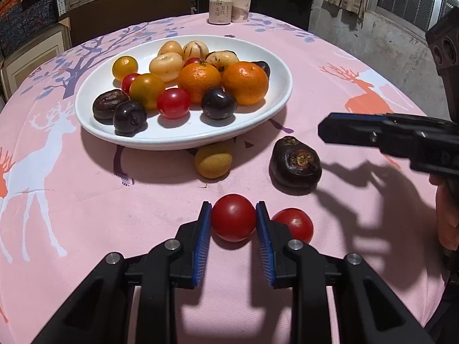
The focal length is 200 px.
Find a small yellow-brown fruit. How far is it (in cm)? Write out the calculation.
Pixel: (213, 160)
Opposite edges: (195, 165), (232, 157)
Size in pixels = √((232 − 195)² + (165 − 157)²) = 38 px
Actual size ≈ 2.8 cm
Depth = focal length × actual size / size in pixels = 200 × 2.8 / 38 = 14.7 cm
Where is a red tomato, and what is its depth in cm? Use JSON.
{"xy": [233, 215], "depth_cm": 11.0}
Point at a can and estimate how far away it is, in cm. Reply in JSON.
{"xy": [220, 4], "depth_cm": 41.6}
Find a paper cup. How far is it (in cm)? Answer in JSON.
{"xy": [240, 3], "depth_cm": 44.0}
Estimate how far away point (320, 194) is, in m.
0.15
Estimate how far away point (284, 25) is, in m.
0.50
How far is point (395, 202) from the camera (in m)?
0.15
